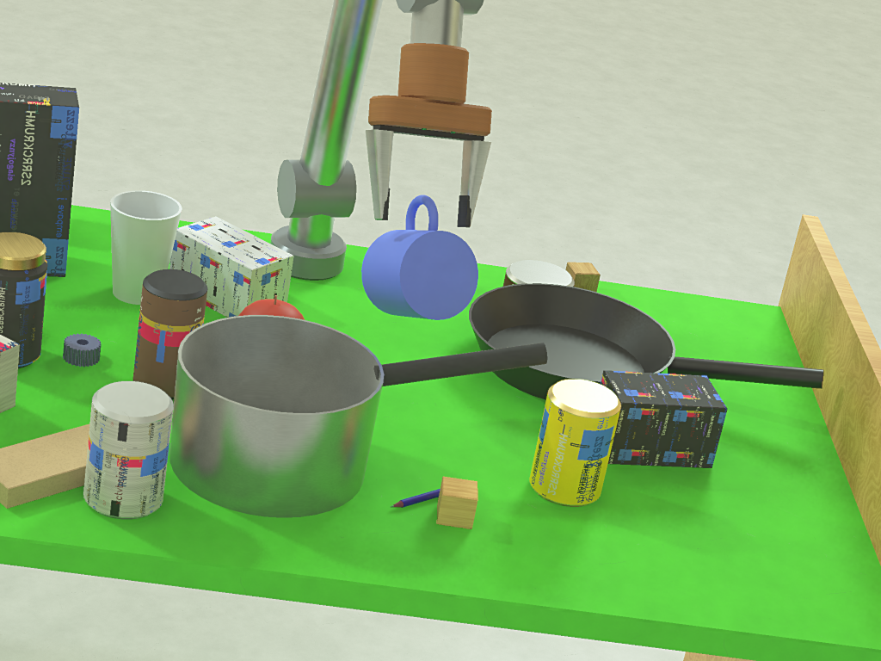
Is the cup seen at (140, 239) out past 0.96 m from the camera?
Options: No | Yes

Yes

How far away does the mug seen at (420, 269) sit from the point where this was shot?
Options: 10.59 m | 1.94 m | 3.41 m | 6.01 m

1.94 m

I wonder if the surface at (547, 199) is further away from the camera than the gear seen at (82, 349).
Options: Yes | No

Yes

How far from the camera would you say the box seen at (665, 419) is?
Options: 3.68 m | 6.77 m | 2.00 m

2.00 m

Is the surface at (96, 349) further away from the camera than the surface at (391, 193)?
Options: Yes | No

No

Camera distance of the surface at (730, 167)?
Options: 4.90 m | 2.41 m | 0.58 m | 1.19 m

4.90 m

Camera-to-surface at (642, 400) range?
Options: 0.91 m | 1.99 m

1.99 m

camera to the surface at (126, 578) distance pls
Options: 3.33 m | 1.74 m

1.74 m

